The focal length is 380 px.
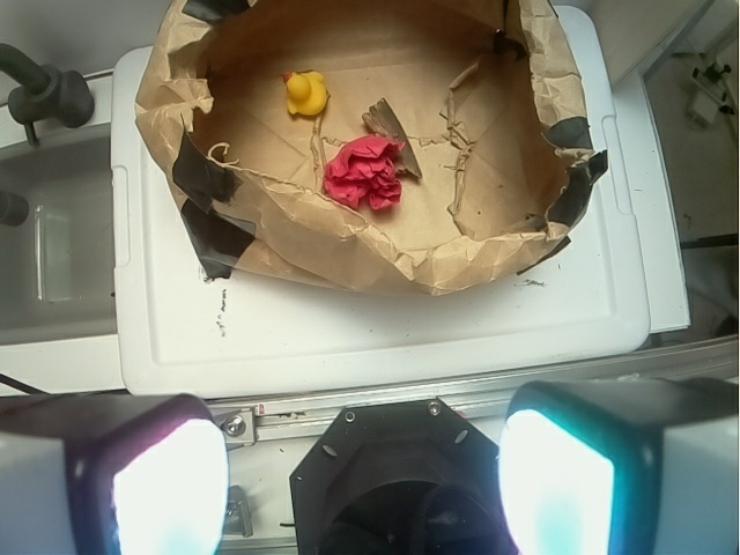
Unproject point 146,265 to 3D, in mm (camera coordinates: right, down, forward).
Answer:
(-164, -14, 299)

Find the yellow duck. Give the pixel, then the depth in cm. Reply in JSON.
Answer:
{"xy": [304, 94], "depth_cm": 28.5}

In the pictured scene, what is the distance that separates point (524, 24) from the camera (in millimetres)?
191

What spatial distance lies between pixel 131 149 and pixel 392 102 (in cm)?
21.9

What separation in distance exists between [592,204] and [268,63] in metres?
0.284

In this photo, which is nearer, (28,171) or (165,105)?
(165,105)

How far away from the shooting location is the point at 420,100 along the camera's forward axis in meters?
0.303

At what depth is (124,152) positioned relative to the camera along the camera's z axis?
30.7 centimetres

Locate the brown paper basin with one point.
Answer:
(463, 260)

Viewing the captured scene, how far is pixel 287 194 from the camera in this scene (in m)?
0.193

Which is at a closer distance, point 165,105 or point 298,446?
point 165,105

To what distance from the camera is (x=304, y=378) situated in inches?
11.34

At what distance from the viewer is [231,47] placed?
0.289 m

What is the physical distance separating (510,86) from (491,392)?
239 mm

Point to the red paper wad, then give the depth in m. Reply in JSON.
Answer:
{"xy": [364, 172], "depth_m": 0.255}

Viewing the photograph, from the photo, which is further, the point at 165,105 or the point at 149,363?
the point at 149,363

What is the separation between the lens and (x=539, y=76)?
0.192m

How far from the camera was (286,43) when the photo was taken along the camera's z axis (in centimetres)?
29.7

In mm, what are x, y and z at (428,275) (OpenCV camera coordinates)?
(39, -4, 197)

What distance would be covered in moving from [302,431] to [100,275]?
0.208 meters
